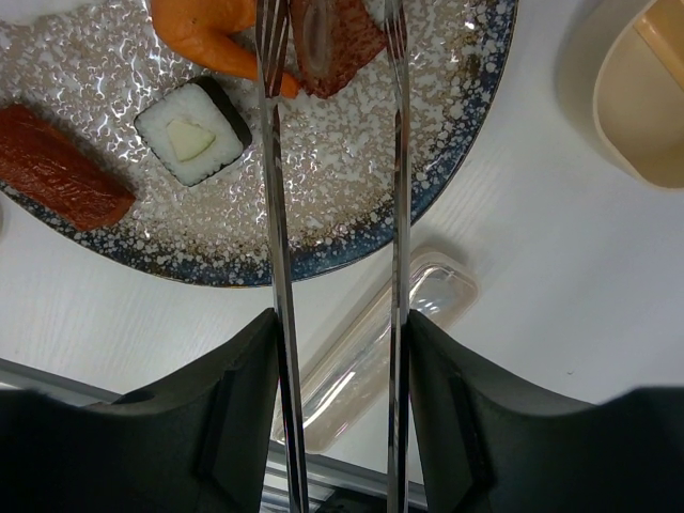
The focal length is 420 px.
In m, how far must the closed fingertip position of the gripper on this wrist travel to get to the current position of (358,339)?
0.151

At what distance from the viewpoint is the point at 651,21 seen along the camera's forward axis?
0.201 m

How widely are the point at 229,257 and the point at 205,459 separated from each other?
19.5 centimetres

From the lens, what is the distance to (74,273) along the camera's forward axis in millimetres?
268

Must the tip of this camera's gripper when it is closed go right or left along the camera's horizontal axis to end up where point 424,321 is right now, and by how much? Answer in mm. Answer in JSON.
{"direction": "right", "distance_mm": 26}

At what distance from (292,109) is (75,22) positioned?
0.343 feet

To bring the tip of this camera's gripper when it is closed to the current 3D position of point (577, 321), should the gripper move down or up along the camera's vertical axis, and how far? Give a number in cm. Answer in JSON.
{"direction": "down", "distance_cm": 2.6}

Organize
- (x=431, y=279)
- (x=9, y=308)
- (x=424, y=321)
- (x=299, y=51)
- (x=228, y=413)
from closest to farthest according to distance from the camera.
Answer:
(x=228, y=413) < (x=424, y=321) < (x=299, y=51) < (x=431, y=279) < (x=9, y=308)

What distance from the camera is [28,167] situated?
0.203 meters

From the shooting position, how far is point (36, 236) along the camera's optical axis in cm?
25.3

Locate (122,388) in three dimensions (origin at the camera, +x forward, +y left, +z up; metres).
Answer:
(0.327, 0.177, -0.100)

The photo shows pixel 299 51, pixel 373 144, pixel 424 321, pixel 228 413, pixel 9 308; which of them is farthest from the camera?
pixel 9 308

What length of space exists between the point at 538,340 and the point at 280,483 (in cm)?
27.7

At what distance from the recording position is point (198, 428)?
0.214 ft

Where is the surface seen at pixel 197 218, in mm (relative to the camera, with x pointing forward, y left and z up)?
(245, 87, 25)

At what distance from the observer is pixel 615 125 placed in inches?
9.06

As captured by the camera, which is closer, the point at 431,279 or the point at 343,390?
the point at 431,279

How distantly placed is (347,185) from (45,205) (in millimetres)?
158

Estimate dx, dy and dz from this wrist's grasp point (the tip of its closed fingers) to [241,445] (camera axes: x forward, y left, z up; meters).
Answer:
(-0.058, 0.021, -0.021)

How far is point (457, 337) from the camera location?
1.032 feet

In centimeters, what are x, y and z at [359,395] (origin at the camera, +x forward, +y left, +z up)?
(32.4, -1.0, -10.4)

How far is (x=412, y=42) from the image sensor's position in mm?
200

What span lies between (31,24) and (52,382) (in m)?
0.257

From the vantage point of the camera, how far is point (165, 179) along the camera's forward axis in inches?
9.13

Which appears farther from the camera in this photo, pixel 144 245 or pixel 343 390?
pixel 343 390

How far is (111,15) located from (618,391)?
44.3 centimetres
